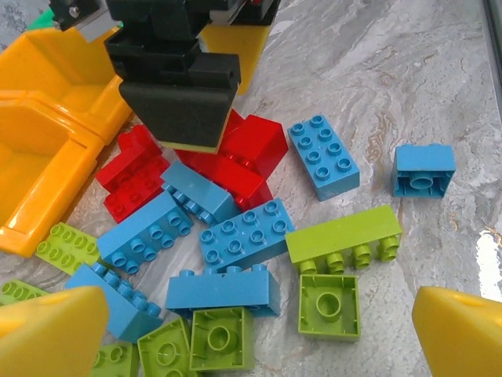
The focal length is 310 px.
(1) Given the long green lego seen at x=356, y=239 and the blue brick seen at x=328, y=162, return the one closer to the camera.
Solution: The long green lego, by the look of it.
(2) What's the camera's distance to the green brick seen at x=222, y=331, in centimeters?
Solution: Estimated at 17.7 centimeters.
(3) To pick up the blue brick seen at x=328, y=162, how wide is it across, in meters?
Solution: Approximately 0.032 meters.
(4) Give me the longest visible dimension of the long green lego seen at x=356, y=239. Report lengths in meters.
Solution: Around 0.063 meters long.
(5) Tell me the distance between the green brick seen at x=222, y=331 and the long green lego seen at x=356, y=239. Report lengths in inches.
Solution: That's roughly 3.7 inches.
